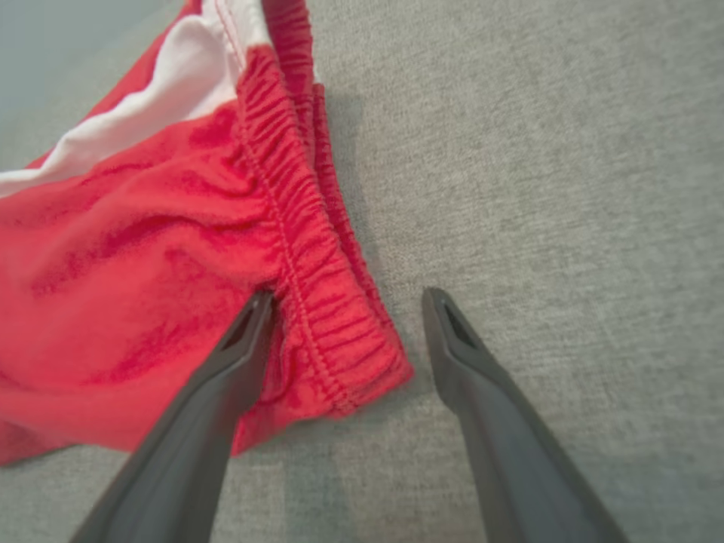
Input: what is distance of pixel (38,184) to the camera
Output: 5.9 inches
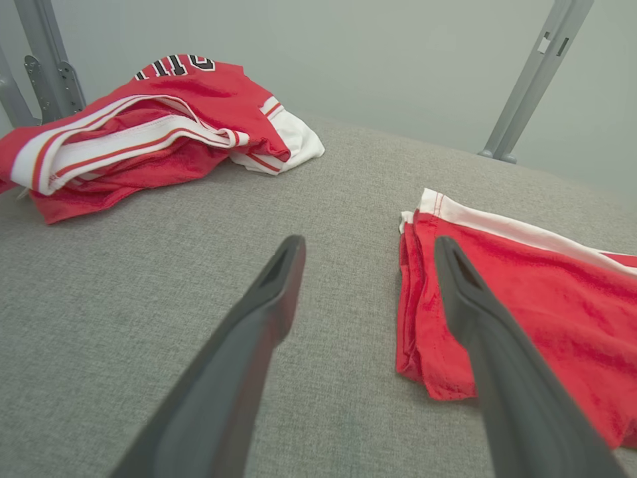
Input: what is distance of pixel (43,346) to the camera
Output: 6.9 inches
